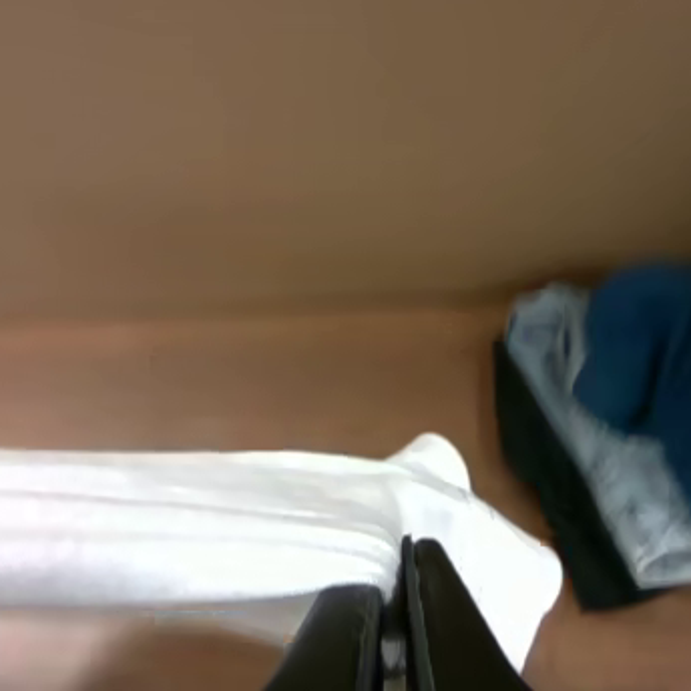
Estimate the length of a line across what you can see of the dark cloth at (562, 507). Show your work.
True size ≈ 21.3 cm
Endpoints: (494, 395), (622, 605)
Size in the image = √((622 − 494)² + (605 − 395)²) = 246 px
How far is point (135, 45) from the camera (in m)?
0.470
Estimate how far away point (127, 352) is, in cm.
74.3
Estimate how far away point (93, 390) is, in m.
0.713
